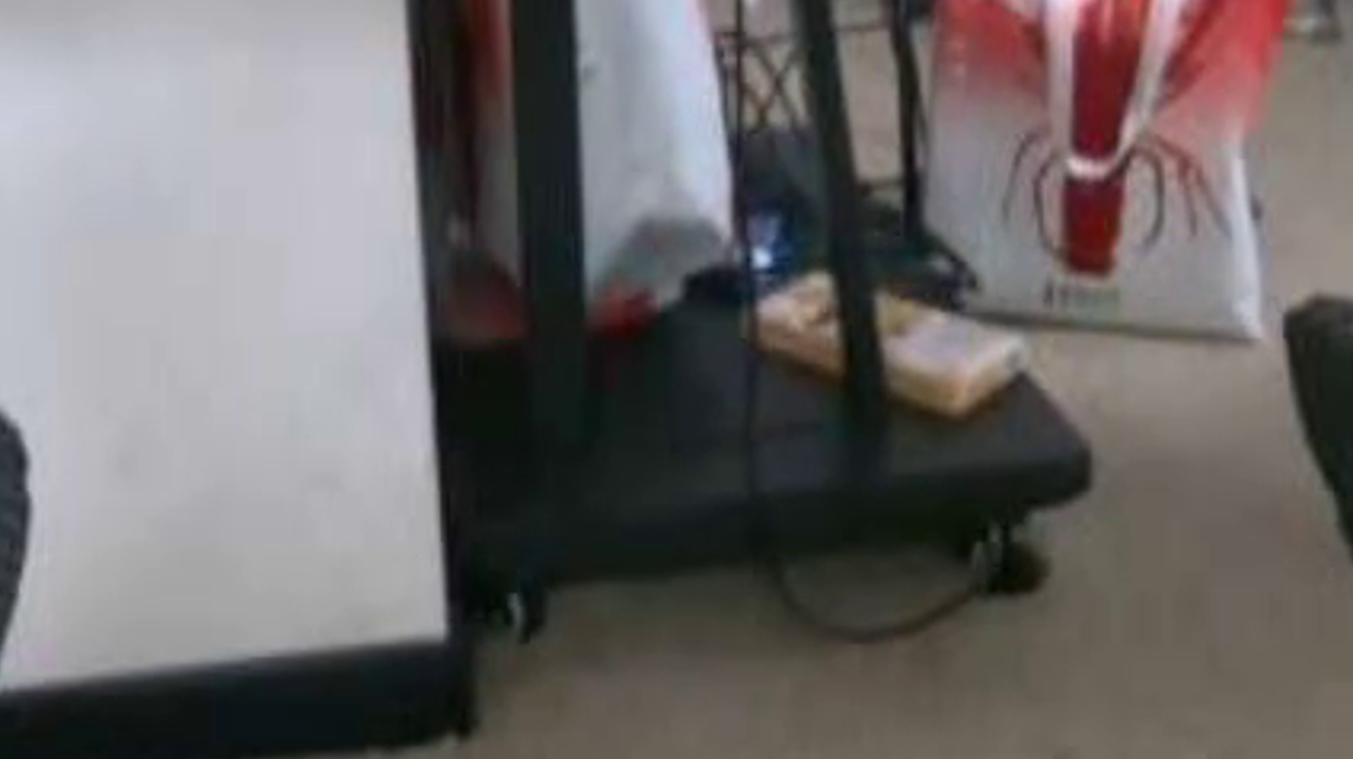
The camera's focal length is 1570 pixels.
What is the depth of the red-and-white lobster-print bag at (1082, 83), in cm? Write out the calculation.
Real span ≈ 26.5 cm
Edge pixels: (937, 72), (1264, 97)
Span in the image = sqrt((1264 - 937)^2 + (97 - 72)^2) = 328 px
Depth = focal length * real span / span in the image = 1570 * 26.5 / 328 = 126.8 cm
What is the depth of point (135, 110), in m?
0.833
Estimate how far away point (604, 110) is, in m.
1.084
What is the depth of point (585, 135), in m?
1.079
